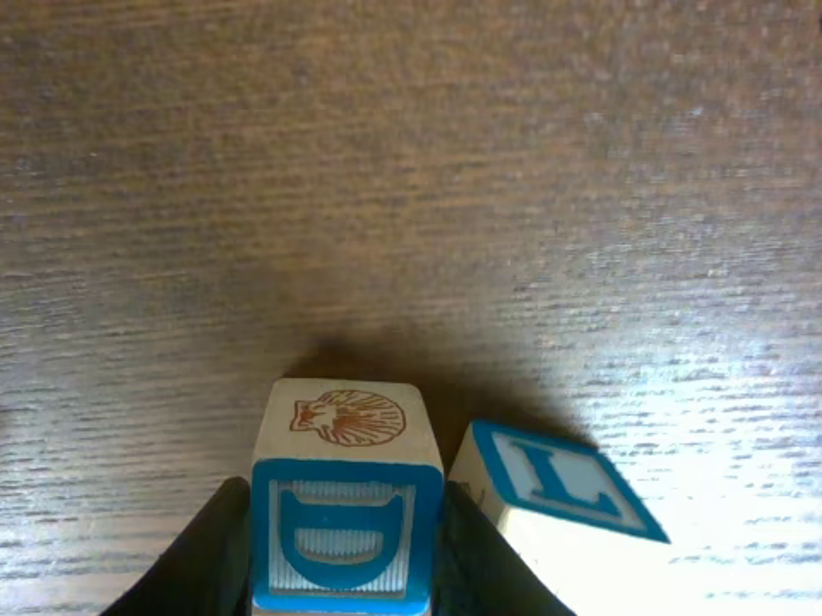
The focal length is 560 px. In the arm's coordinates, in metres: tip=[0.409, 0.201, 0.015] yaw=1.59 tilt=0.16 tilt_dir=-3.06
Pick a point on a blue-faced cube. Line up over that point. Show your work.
Blue-faced cube: pixel (348, 478)
Spot straight below the gripper: (339, 509)
Offset right in the image ≈ 0.001 m
Offset up in the image ≈ 0.011 m
Image right, in the arm's axes = (cos(yaw), sin(yaw)) = (cos(1.59), sin(1.59)) = (-0.019, 1.000)
Image up, in the arm's axes = (-sin(yaw), cos(yaw)) = (-1.000, -0.019)
Move = offset right * image right + offset up * image up = 0.001 * (-0.019, 1.000) + 0.011 * (-1.000, -0.019) = (-0.011, 0.001) m
Target = tip + move = (0.409, 0.201) + (-0.011, 0.001) = (0.398, 0.202) m
Length of the move = sqrt((-0.011)^2 + 0.001^2) = 0.011 m
Lined up already (within 0.02 m)? 0.011 < 0.02, so yes
